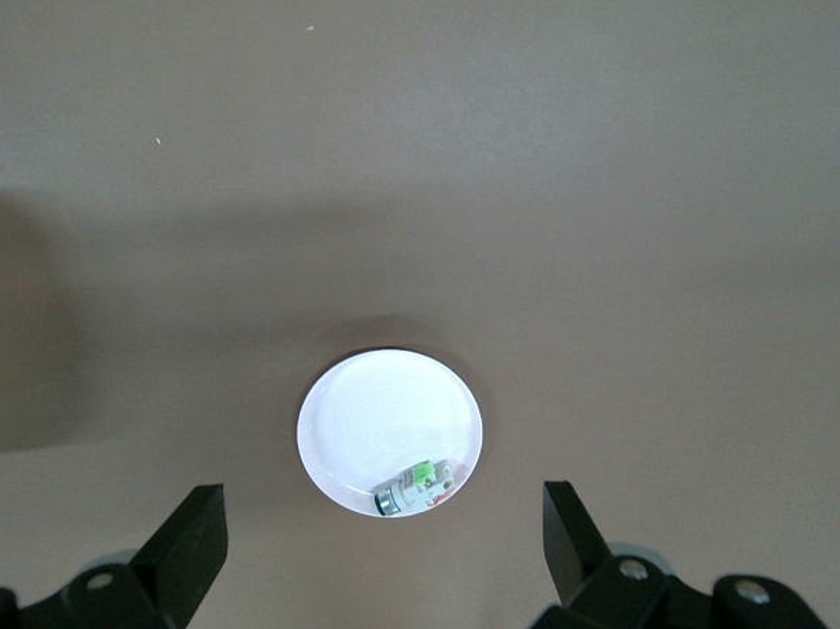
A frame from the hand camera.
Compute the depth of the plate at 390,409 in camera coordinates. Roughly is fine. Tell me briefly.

546 mm, roughly.

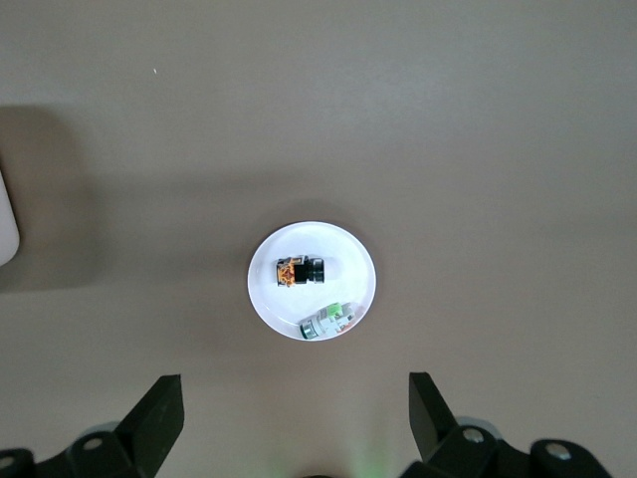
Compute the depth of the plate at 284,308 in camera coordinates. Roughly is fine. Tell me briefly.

581 mm, roughly.

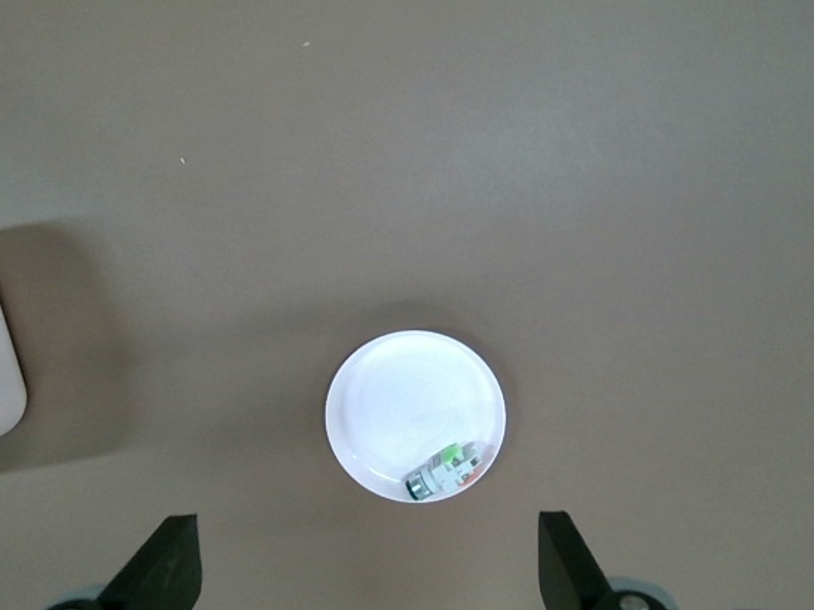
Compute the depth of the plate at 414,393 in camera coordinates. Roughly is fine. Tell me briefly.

600 mm, roughly.

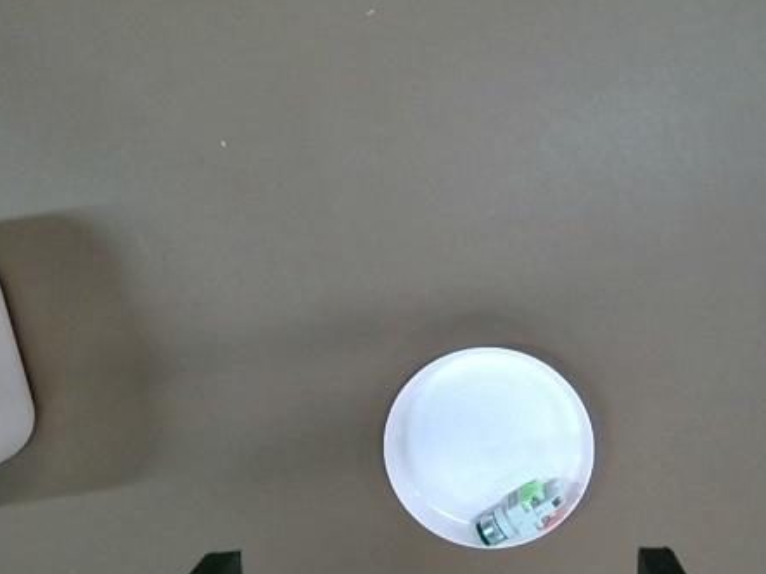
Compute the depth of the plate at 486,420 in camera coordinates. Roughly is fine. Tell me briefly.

597 mm, roughly.

